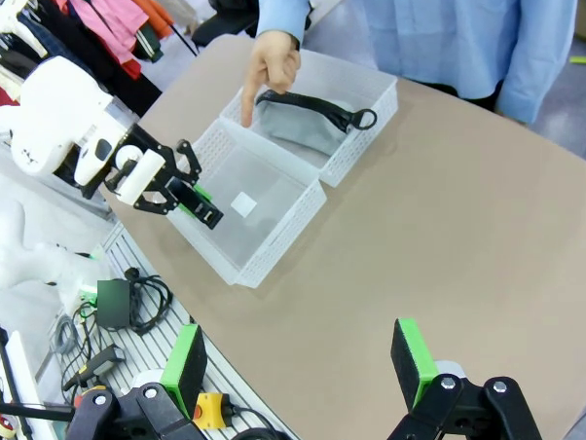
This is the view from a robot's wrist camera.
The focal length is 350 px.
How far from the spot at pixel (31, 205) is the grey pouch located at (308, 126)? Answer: Going straight from the grey pouch located at (308, 126) to the spot at pixel (31, 205) covers 66.9 in.
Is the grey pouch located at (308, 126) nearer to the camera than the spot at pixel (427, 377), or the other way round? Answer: The nearer to the camera, of the spot at pixel (427, 377) and the grey pouch located at (308, 126), is the spot at pixel (427, 377).
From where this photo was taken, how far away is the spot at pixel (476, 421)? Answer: The estimated depth of the spot at pixel (476, 421) from the camera is 3.4 in.
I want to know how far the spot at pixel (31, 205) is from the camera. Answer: The estimated depth of the spot at pixel (31, 205) from the camera is 60.2 in.
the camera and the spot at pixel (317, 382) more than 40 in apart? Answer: Nope.
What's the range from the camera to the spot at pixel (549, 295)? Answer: The spot at pixel (549, 295) appears at a camera distance of 14.9 in.
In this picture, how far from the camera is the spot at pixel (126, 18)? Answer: From where the picture was taken, the spot at pixel (126, 18) is about 59.2 in away.
